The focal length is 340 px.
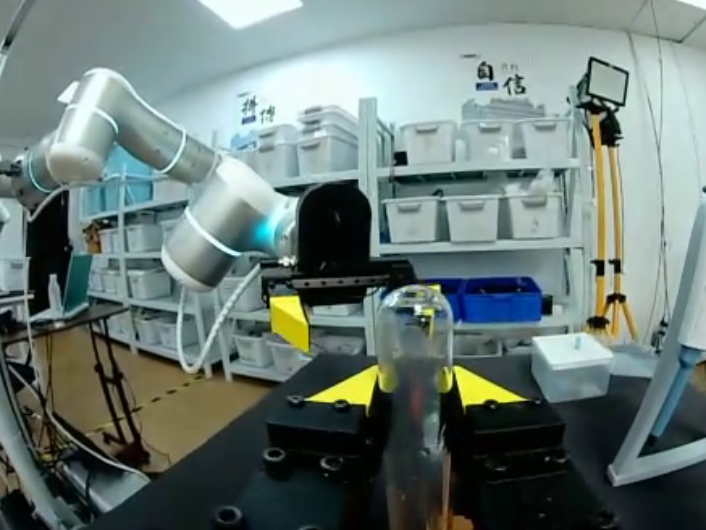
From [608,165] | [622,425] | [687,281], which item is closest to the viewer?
[687,281]

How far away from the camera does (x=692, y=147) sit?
58.32 inches

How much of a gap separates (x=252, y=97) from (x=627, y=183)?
3.118 metres

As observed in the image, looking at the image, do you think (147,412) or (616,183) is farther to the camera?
(147,412)

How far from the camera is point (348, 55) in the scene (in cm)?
238.4

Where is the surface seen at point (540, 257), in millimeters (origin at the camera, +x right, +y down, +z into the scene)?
(1234, -39, 2016)

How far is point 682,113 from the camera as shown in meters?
1.478

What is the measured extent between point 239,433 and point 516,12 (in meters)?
2.782

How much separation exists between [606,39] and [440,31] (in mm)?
1362

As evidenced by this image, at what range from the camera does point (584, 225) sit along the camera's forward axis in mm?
1430

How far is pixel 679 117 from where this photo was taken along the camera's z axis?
4.906ft

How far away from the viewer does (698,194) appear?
59.06 inches

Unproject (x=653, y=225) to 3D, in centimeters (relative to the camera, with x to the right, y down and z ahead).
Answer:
(207.2, -25.6, 168.1)

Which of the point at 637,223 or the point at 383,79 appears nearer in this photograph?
the point at 637,223

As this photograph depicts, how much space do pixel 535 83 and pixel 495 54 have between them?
1.236ft

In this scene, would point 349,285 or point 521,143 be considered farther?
point 521,143

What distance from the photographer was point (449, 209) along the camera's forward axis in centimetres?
161.8

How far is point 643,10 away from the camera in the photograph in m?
1.220

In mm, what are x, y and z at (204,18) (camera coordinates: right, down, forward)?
(-1220, -1760, 1871)

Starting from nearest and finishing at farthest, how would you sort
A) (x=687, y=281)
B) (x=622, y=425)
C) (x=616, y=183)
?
(x=687, y=281) → (x=622, y=425) → (x=616, y=183)

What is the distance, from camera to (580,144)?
1.419 metres

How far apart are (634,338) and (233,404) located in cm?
249.0

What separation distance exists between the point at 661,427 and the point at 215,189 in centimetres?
52.0
